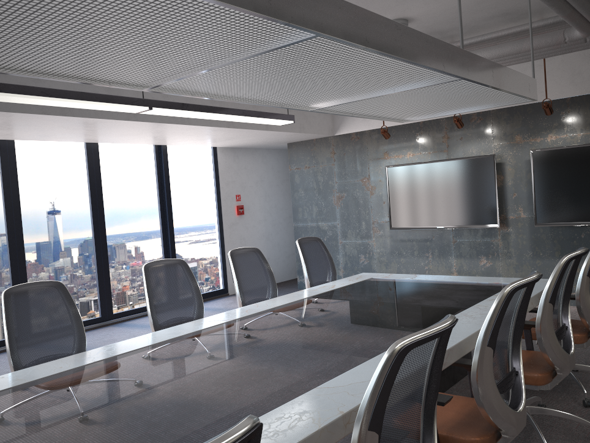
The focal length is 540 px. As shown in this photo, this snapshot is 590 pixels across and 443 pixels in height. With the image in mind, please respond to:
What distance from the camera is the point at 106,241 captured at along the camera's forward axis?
303 inches

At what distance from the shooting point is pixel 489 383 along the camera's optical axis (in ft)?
7.65

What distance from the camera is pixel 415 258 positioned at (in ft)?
26.2

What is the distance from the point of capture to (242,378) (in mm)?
2564

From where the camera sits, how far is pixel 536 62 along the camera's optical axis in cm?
674

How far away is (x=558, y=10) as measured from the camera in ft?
13.0

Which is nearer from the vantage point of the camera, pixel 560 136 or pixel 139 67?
pixel 139 67

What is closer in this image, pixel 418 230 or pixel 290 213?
pixel 418 230

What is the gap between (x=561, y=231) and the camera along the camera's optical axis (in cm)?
671

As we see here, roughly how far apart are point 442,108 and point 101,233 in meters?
5.00

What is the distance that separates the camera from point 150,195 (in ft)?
27.3

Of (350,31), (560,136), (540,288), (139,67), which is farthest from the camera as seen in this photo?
(560,136)

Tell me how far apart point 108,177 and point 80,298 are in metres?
1.73

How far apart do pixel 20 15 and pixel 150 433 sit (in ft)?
5.27

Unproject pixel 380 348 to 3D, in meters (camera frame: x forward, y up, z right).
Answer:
(2.88, -0.67, 0.45)

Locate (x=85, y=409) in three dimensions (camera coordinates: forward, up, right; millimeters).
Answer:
(2307, -798, -888)

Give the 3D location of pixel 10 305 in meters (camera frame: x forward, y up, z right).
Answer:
(3.28, -0.51, -1.73)

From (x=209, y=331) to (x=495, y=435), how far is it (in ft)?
6.04

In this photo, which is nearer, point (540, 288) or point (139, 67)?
point (139, 67)

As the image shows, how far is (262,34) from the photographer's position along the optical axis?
2414 millimetres

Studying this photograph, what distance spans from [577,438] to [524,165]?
4.33 m

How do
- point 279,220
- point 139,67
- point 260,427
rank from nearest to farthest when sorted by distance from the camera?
1. point 260,427
2. point 139,67
3. point 279,220

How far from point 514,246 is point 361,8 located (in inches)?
208
